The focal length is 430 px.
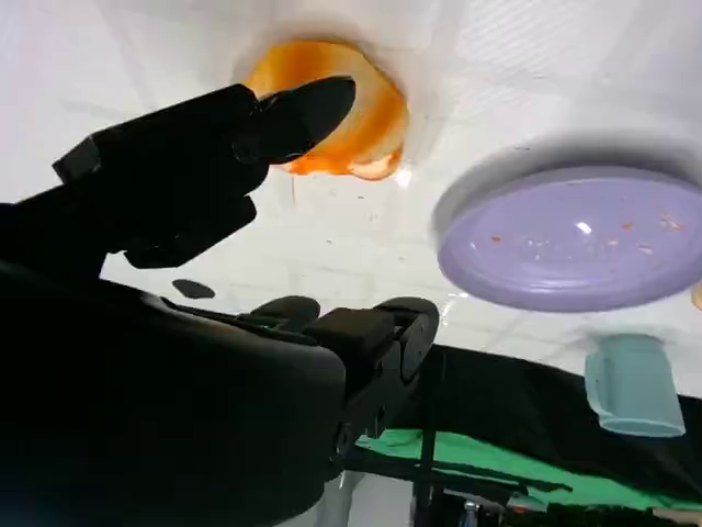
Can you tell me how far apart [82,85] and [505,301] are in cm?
38.4

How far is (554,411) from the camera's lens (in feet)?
2.929

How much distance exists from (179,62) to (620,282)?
380 mm

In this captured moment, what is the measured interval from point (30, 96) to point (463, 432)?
2.662 ft

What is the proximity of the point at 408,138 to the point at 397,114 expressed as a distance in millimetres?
31

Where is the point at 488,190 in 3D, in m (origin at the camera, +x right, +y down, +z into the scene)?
(0.098, -0.055, 0.307)

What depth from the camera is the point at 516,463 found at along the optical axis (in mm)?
884

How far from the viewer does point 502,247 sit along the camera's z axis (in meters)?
0.370

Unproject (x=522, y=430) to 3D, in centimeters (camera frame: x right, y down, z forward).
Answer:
(34.3, 32.8, 85.8)

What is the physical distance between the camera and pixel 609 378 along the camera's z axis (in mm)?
477

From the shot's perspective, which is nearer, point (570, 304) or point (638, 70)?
point (638, 70)

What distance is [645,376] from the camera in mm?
466

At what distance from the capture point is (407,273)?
0.430 m

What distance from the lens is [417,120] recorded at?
0.885 feet

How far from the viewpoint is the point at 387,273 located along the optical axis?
1.427ft

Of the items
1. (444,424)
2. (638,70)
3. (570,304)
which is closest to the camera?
(638,70)

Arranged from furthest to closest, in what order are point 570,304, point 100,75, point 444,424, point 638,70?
point 444,424
point 570,304
point 100,75
point 638,70

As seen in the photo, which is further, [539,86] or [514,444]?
[514,444]

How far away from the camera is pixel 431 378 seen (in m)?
0.864

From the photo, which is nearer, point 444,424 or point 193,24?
point 193,24

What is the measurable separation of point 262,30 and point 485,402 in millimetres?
813

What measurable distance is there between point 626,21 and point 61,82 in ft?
1.126

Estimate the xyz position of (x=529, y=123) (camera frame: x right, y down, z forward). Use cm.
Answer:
(10.7, -8.7, 25.7)
